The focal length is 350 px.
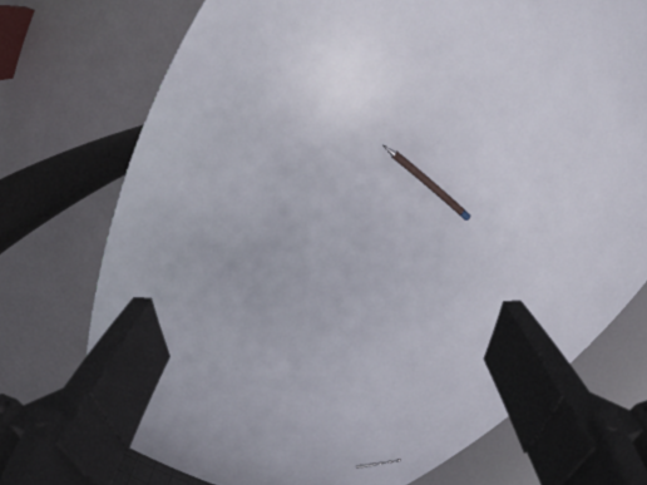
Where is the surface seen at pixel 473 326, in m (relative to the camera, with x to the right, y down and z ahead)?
(0.157, 0.087, 0.338)

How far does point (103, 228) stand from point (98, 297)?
1161 mm

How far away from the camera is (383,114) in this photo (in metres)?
0.255

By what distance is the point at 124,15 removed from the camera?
924mm

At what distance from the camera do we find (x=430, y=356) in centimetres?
35.7

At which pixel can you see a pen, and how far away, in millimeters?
(428, 182), 269 millimeters

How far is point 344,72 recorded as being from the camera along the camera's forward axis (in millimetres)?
242

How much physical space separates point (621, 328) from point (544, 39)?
1.737ft

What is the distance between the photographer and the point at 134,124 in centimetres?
110.0

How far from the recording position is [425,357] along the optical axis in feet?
1.174

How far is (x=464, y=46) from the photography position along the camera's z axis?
8.93 inches

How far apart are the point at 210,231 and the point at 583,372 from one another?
650 millimetres

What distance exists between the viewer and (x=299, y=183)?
28.1cm

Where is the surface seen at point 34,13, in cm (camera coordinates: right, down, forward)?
(-117.0, -95.3, 87.1)

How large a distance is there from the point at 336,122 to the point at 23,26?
1571 millimetres

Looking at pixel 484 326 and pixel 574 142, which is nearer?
pixel 574 142
